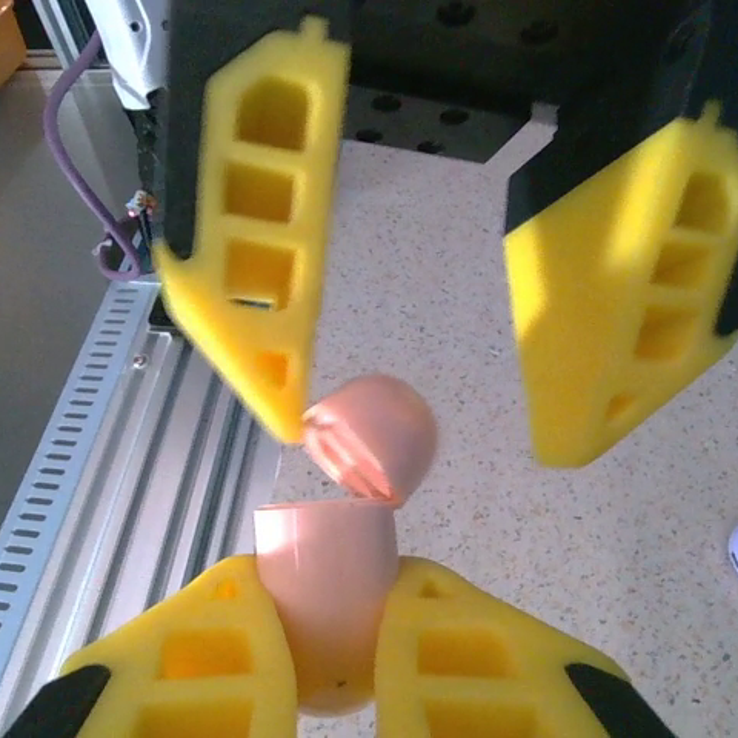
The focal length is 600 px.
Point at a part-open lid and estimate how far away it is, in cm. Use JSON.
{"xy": [371, 432], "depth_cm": 9.0}
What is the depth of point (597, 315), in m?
0.108
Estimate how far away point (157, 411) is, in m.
0.426
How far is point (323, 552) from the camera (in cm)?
7.8
